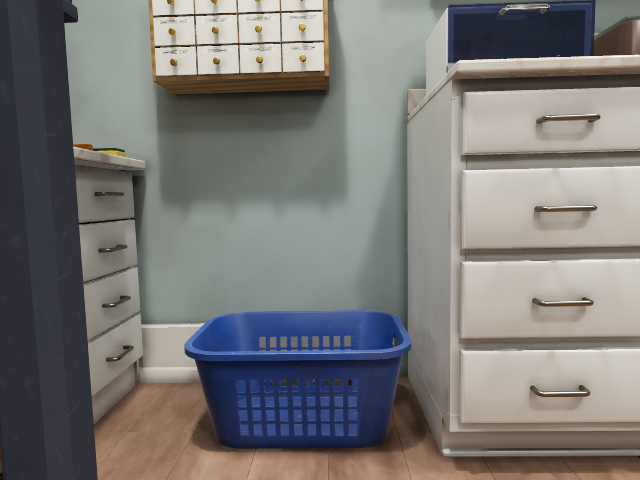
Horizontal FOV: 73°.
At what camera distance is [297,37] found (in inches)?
49.36

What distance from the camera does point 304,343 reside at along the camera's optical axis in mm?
1503

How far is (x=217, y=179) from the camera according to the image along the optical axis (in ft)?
4.843

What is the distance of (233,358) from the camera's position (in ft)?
3.347

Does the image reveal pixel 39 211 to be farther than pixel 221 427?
No

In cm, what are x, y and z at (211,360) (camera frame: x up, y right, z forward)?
(-28.5, -25.6, 102.3)

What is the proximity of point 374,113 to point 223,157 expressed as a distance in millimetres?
529

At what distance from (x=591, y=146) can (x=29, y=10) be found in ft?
3.196

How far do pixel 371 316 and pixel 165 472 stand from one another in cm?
70.4

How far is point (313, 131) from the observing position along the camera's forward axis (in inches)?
57.18

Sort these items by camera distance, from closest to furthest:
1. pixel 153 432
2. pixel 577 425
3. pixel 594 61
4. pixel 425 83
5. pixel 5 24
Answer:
pixel 5 24 < pixel 594 61 < pixel 577 425 < pixel 153 432 < pixel 425 83

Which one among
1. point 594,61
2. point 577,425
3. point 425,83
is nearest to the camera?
point 594,61

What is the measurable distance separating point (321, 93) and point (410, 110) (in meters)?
0.299

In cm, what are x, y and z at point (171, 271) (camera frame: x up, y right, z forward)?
(-11.0, -51.8, 151.0)

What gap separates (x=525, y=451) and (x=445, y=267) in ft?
1.619

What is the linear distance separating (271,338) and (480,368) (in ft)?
2.521

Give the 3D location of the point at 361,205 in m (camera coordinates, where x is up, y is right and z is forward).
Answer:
(0.117, 0.141, 1.471)

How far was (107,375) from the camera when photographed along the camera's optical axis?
49.75 inches

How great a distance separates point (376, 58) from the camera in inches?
56.09

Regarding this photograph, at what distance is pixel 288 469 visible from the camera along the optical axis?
1.014m

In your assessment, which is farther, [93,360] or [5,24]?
[93,360]

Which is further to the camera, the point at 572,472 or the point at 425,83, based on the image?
the point at 425,83

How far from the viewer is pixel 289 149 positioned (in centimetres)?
146.0
